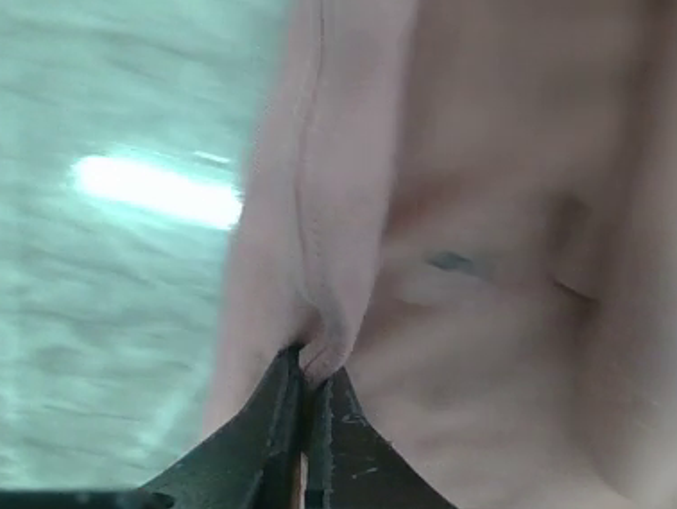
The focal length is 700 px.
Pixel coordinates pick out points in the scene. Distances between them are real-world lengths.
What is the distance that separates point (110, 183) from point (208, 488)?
90 mm

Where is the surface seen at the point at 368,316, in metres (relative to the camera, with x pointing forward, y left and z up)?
(0.159, -0.007, -0.014)

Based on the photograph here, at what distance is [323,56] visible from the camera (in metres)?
0.134

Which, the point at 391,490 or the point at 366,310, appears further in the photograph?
the point at 366,310

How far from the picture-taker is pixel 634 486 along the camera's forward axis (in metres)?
0.158

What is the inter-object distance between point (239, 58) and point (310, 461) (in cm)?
8.3

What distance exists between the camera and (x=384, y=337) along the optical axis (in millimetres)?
162

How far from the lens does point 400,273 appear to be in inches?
6.09

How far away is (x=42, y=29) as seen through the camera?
139 millimetres

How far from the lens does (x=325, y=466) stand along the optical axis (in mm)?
87

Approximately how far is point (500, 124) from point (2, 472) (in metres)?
0.153

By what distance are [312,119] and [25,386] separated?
9.9 centimetres

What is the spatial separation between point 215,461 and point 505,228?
0.284 feet

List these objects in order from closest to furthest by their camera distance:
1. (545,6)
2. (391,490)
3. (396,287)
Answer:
(391,490), (545,6), (396,287)

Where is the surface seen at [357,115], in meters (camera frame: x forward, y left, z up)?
(0.137, -0.004, 0.027)

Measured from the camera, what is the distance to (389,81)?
0.137 metres

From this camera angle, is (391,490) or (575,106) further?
(575,106)

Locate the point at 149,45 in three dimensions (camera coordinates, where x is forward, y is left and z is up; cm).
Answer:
(14.0, 3.7, 4.1)

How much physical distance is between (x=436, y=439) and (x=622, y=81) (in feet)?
0.304

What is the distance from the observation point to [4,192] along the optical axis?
0.500 ft

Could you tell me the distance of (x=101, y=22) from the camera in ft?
0.454

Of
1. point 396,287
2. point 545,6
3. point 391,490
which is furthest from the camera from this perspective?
point 396,287

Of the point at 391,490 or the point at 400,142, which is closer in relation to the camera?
the point at 391,490
